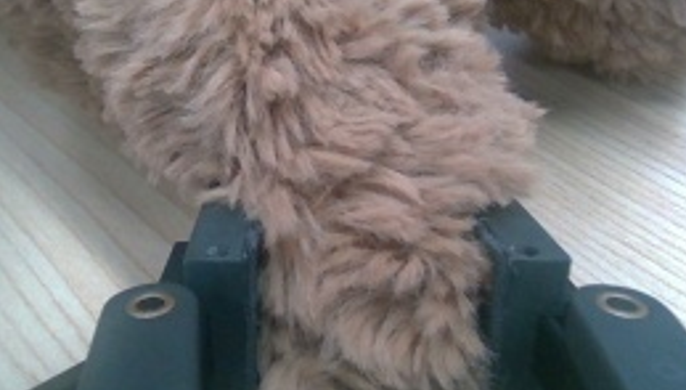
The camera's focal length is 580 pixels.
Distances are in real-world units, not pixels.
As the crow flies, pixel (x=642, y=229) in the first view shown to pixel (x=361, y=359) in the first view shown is 4.2in.
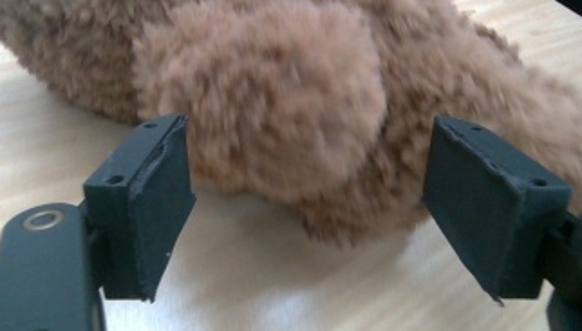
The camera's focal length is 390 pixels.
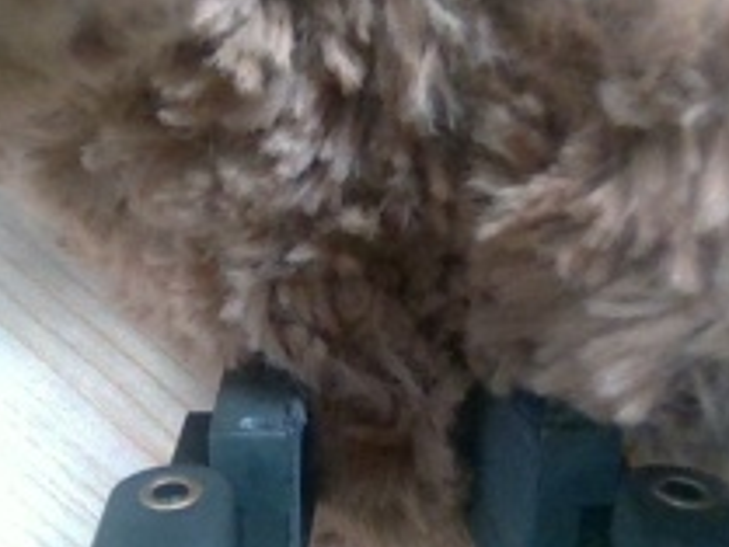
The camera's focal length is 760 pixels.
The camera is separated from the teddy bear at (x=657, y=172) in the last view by 2.6in.
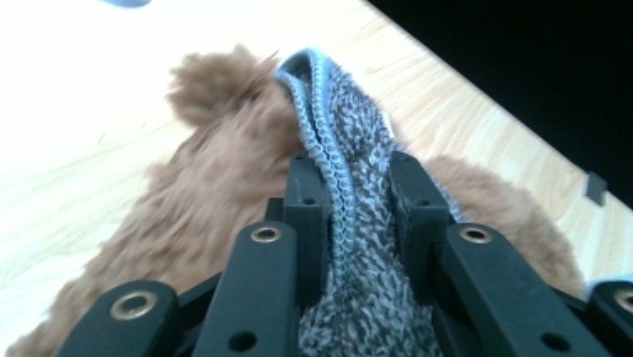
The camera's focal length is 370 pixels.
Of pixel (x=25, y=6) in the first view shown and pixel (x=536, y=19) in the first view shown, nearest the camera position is pixel (x=25, y=6) in the first view shown.
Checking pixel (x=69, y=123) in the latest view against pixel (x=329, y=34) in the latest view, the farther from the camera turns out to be pixel (x=329, y=34) in the latest view.
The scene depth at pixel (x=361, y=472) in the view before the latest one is 3.4in.
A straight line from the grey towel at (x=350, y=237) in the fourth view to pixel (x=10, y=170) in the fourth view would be 8.2in long.
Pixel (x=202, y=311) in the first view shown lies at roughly 2.9in from the camera.
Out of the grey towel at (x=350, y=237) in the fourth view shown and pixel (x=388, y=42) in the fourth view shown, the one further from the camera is pixel (x=388, y=42) in the fourth view shown.
